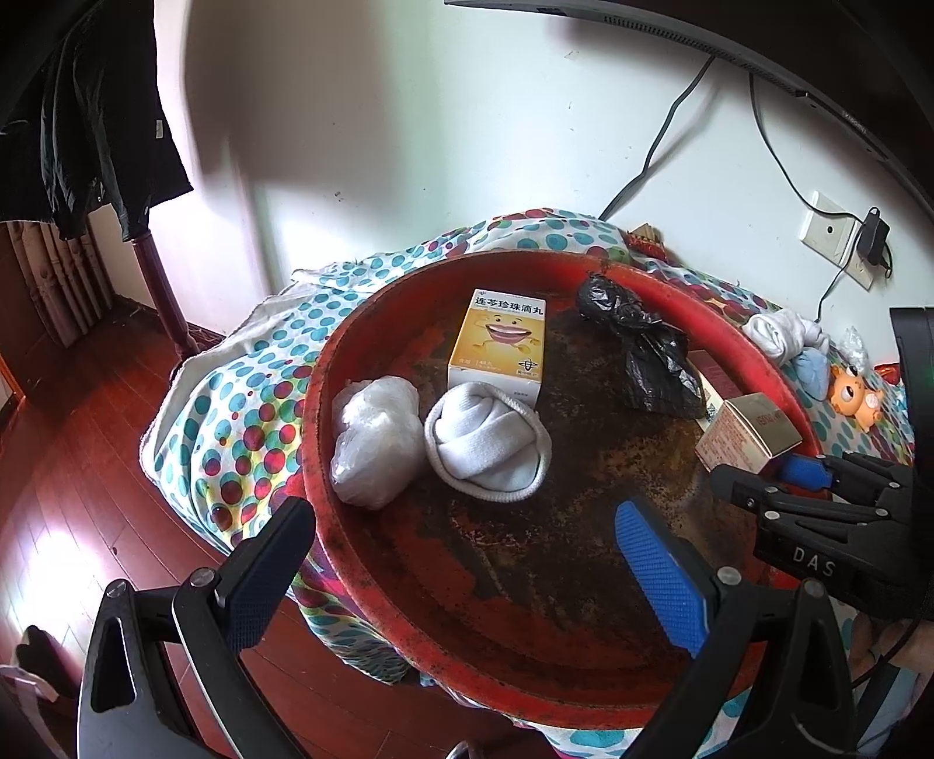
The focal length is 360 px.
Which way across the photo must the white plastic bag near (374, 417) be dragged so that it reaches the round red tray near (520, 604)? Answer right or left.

right

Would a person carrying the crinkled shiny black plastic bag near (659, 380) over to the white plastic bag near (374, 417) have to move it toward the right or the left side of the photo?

left

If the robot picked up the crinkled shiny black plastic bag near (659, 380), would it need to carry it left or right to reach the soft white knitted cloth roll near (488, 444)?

left

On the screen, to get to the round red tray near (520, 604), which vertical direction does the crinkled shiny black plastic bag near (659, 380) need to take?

down

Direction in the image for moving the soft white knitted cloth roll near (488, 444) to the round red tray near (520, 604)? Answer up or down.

down

